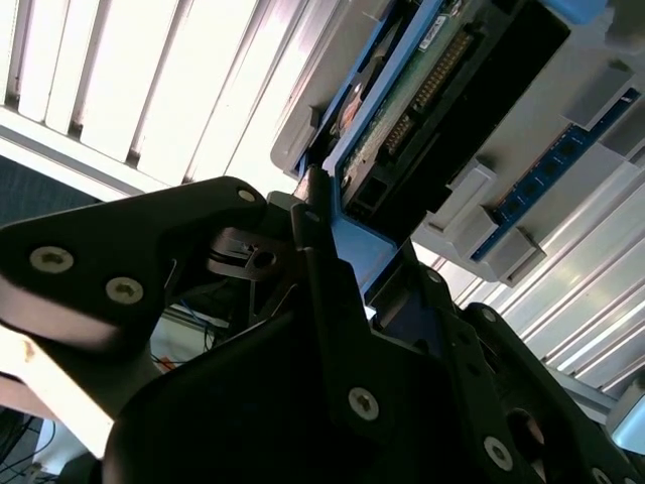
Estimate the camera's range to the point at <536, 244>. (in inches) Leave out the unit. 11.1
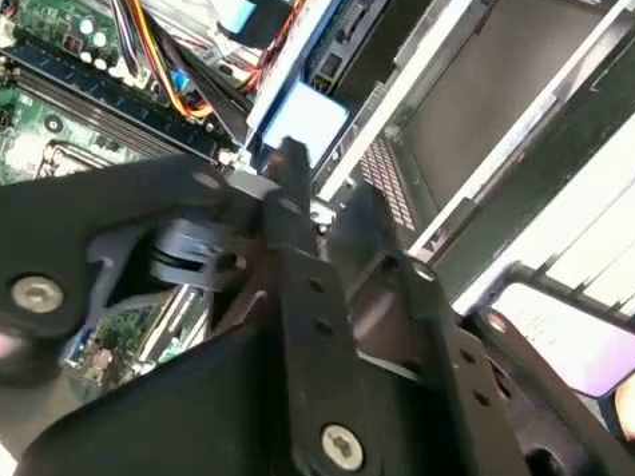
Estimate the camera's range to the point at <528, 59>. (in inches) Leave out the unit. 9.3
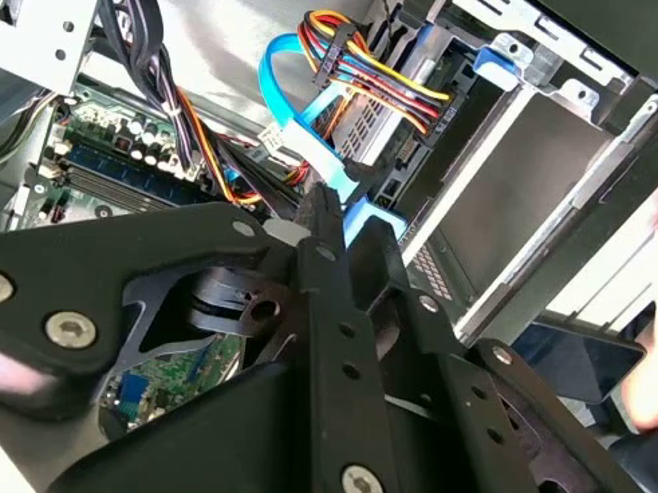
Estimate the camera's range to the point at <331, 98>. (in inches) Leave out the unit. 11.8
